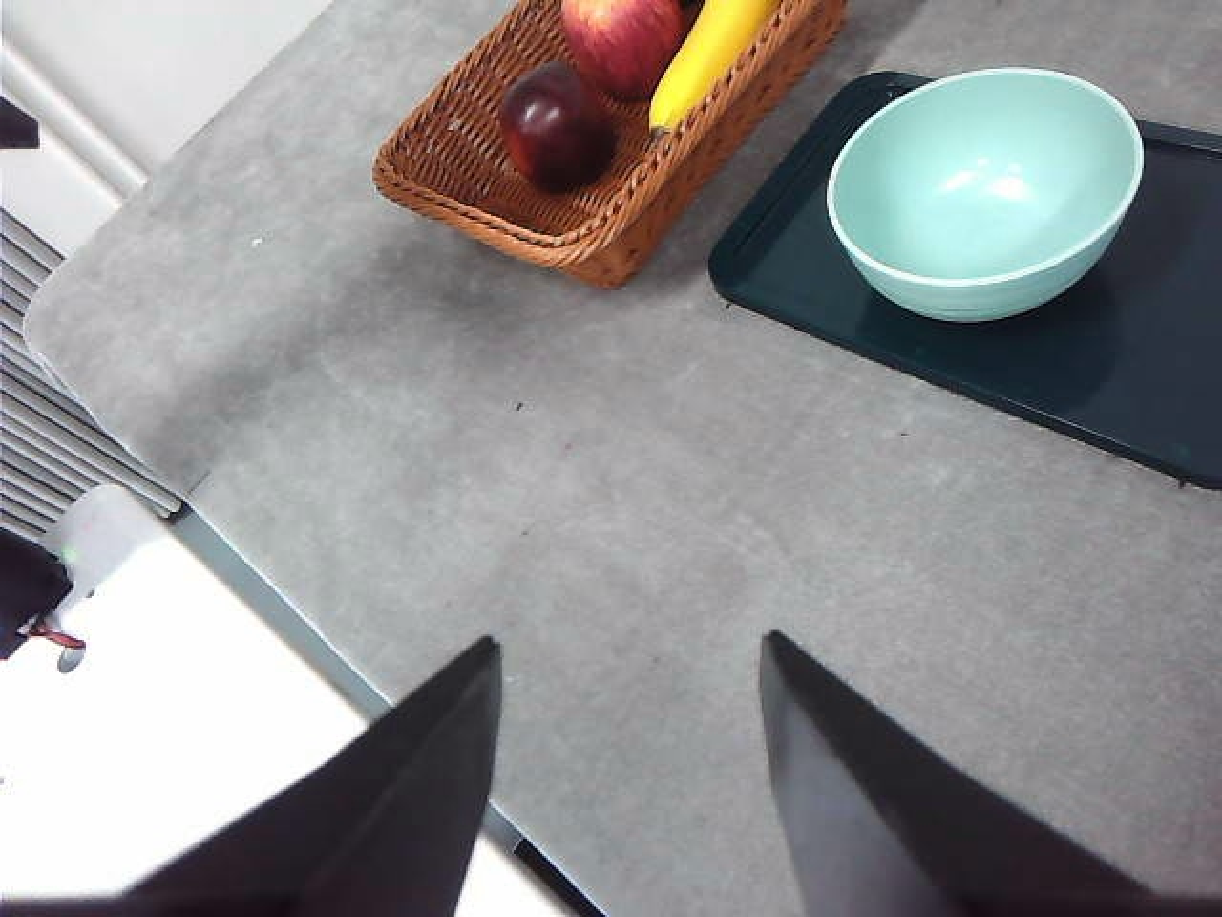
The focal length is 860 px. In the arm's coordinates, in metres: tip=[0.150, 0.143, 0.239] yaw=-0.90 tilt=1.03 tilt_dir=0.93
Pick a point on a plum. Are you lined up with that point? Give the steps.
Plum: pixel (556, 119)
Spot straight below the gripper: (876, 890)
Gap right in the image ≈ -0.104 m
Gap up in the image ≈ 0.381 m
Image right, in the arm's axes = (cos(yaw), sin(yaw)) = (cos(-0.90), sin(-0.90)) = (0.622, -0.783)
Image up, in the arm's axes = (-sin(yaw), cos(yaw)) = (0.783, 0.622)
Move = gap right × image right + gap up × image up = -0.104 × (0.622, -0.783) + 0.381 × (0.783, 0.622) = (0.234, 0.318) m
New position = tip + move = (0.150, 0.143) + (0.234, 0.318) = (0.384, 0.461) m
Length of the move = √(0.234² + 0.318²) = 0.395 m
Lined up (within 0.02 m)? 0.395 ≥ 0.02, so no
